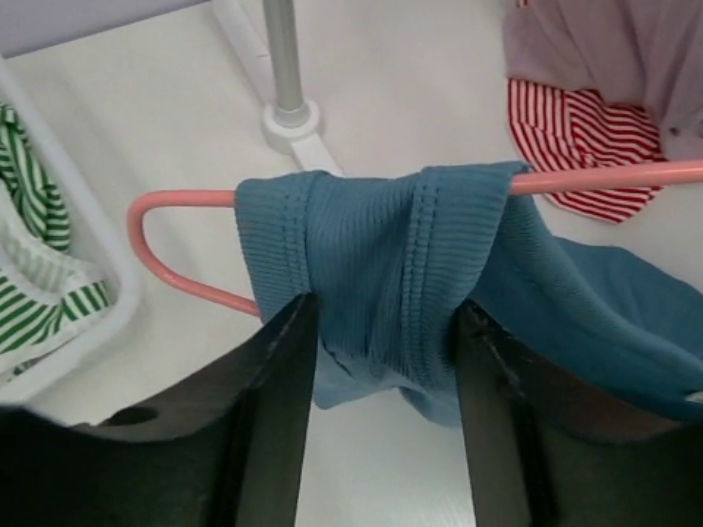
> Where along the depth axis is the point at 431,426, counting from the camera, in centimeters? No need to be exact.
45 cm
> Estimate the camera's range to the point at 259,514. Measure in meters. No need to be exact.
0.08 m
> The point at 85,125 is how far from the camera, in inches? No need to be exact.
23 in
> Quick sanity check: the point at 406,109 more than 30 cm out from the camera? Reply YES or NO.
YES
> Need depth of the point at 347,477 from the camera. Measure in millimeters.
439 mm
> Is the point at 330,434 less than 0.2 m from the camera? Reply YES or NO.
NO
